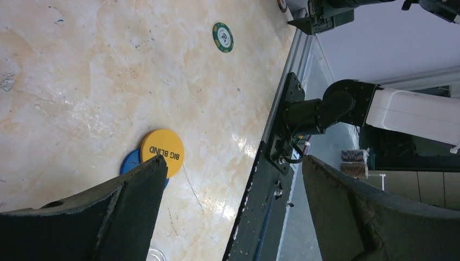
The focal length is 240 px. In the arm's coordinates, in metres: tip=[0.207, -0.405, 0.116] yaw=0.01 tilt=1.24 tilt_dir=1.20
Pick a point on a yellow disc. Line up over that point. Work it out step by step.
Yellow disc: at (161, 142)
Where the gripper would land: (149, 166)
Gap right in the image ≈ 0.006 m
Gap up in the image ≈ 0.023 m
Image right, in the arm's axes = (cos(yaw), sin(yaw)) = (cos(0.01), sin(0.01)) = (1.000, 0.010)
Image up, in the arm's axes = (-sin(yaw), cos(yaw)) = (-0.010, 1.000)
Move = gap right × image right + gap up × image up = 0.006 × (1.000, 0.010) + 0.023 × (-0.010, 1.000) = (0.006, 0.023) m
Target = tip + move = (0.207, -0.405) + (0.006, 0.023) = (0.213, -0.382) m
Distance to move = √(0.006² + 0.023²) = 0.024 m
Already lined up (within 0.02 m)? 0.024 ≥ 0.02, so no
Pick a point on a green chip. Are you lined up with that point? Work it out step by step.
Green chip: at (222, 35)
Where the gripper would land: (149, 166)
Gap right in the image ≈ 0.088 m
Gap up in the image ≈ 0.178 m
Image right, in the arm's axes = (cos(yaw), sin(yaw)) = (cos(0.01), sin(0.01)) = (1.000, 0.010)
Image up, in the arm's axes = (-sin(yaw), cos(yaw)) = (-0.010, 1.000)
Move = gap right × image right + gap up × image up = 0.088 × (1.000, 0.010) + 0.178 × (-0.010, 1.000) = (0.086, 0.179) m
Target = tip + move = (0.207, -0.405) + (0.086, 0.179) = (0.293, -0.226) m
Distance to move = √(0.086² + 0.179²) = 0.199 m
Lined up (within 0.02 m)? 0.199 ≥ 0.02, so no
